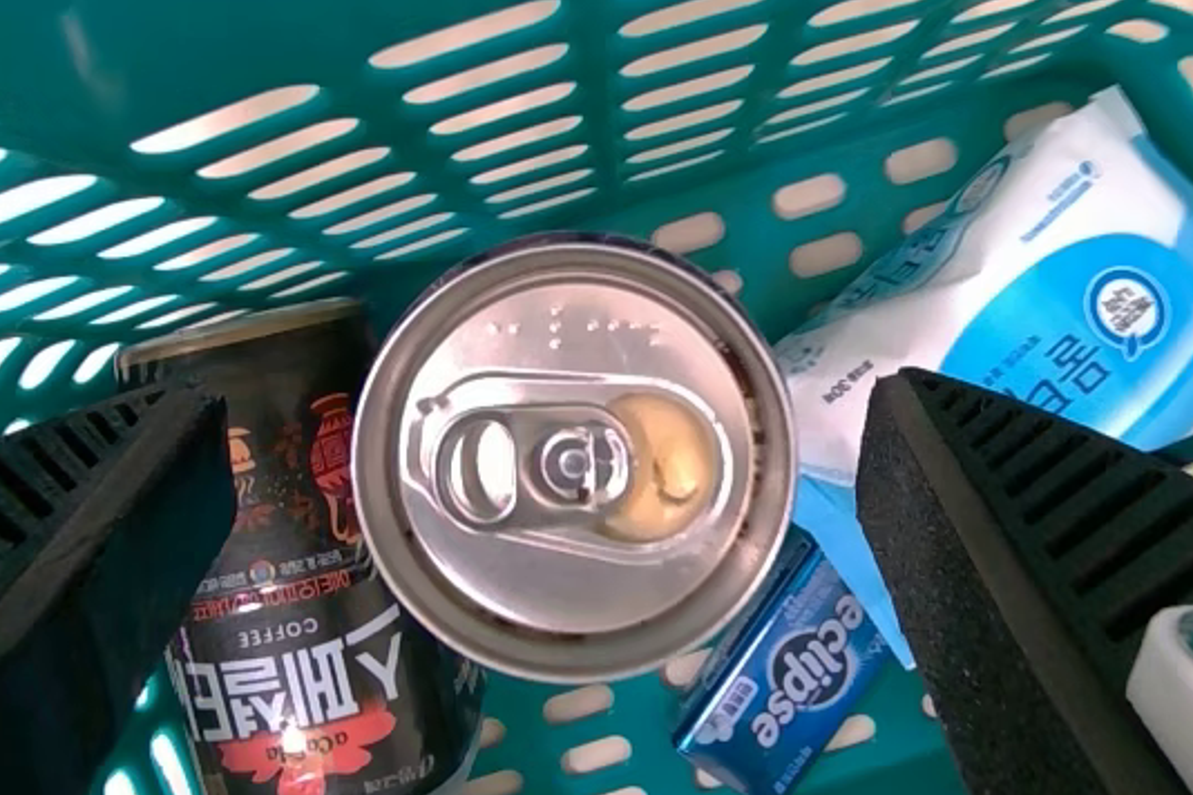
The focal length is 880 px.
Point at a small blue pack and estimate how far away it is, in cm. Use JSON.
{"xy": [791, 666], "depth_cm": 24.5}
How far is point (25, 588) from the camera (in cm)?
7.6
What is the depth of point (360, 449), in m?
0.11
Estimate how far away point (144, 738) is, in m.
0.23
